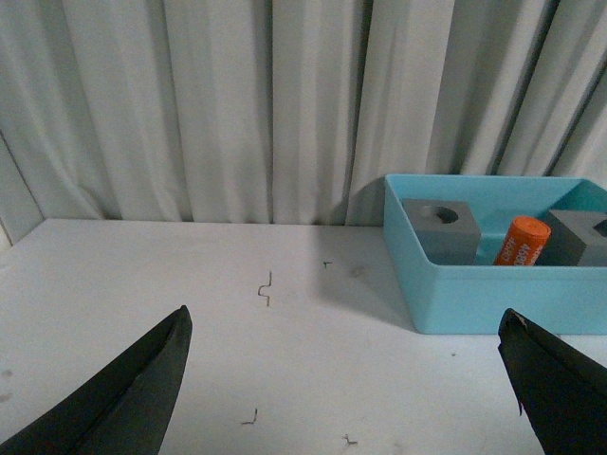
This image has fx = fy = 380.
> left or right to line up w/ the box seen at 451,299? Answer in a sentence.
To reach the box seen at 451,299, the hand has to go right.
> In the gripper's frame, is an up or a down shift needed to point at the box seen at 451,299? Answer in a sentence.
To aim directly at the box seen at 451,299, the end effector must shift, in its own frame, down.
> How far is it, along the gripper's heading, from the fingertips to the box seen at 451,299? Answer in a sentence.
The box seen at 451,299 lies ahead of the gripper tips, along the gripper axis, by 23.1 cm.
